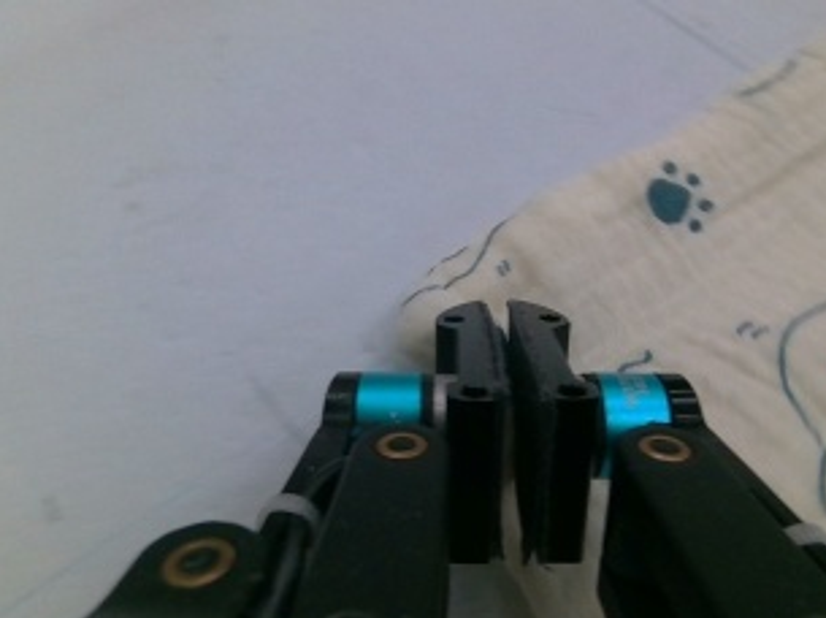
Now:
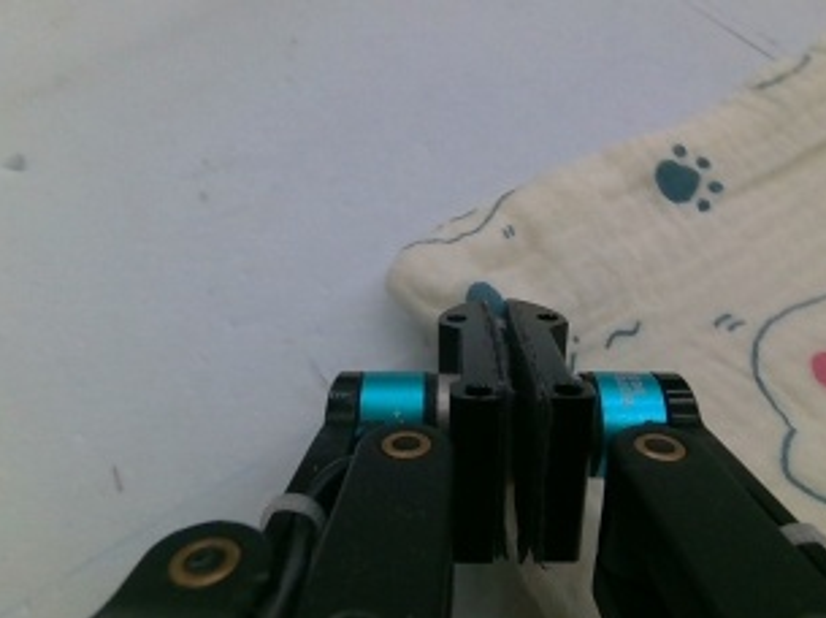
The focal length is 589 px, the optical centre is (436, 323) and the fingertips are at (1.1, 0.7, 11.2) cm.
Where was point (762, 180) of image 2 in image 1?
[751, 195]
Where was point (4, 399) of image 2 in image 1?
out of view
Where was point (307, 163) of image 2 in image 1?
[246, 170]
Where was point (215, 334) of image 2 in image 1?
[152, 350]
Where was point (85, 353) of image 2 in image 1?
[13, 377]
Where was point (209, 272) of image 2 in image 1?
[143, 285]
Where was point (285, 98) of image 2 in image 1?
[219, 102]
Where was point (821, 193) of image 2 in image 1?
[812, 205]
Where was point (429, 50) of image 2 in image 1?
[379, 53]
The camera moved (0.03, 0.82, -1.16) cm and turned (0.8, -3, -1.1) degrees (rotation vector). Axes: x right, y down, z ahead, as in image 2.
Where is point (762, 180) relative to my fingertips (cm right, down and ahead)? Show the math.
Match in image 1: (751, 195)
Lens distortion: small
Corrected for the turn = (751, 195) rotated by (-0.8, 3, 1.1) degrees = (793, 206)
Shift in x = 793 - 762 = 31 px
Pixels from centre = 793 - 436 = 357 px
Depth = (focal length * move right - pixels from centre * move ahead) / shift = (589 * 0.03 - 357 * (-1.16)) / 31 = (17.67 - (-414.12)) / 31 = 431.79 / 31 = 13.9 cm
Right of the camera = (x - centre x) * depth / focal length = (762 - 436) * 13.9 / 589 = 7.7 cm
Down from the camera = (y - centre y) * depth / focal length = (180 - 323) * 13.9 / 589 = -3.4 cm
Offset = (right, down, depth) - fingertips = (7.7, -3.4, 13.9) - (1.1, 0.7, 11.2) = (6.6, -4.1, 2.7) cm
If I closed now, would that point be between the fingertips? no
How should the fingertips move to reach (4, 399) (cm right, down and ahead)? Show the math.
Match in image 1: out of view, so can't triangulate
Depth ~ 12.0 cm
Right of the camera = (x - centre x) * depth / focal length = (4 - 436) * 12.0 / 589 = -8.8 cm
Down from the camera = (y - centre y) * depth / focal length = (399 - 323) * 12.0 / 589 = 1.5 cm
Offset = (right, down, depth) - fingertips = (-8.8, 1.5, 12.0) - (1.1, 0.7, 11.2) = (-9.9, 0.8, 0.8) cm
If I closed now, would that point be between the fingertips? no
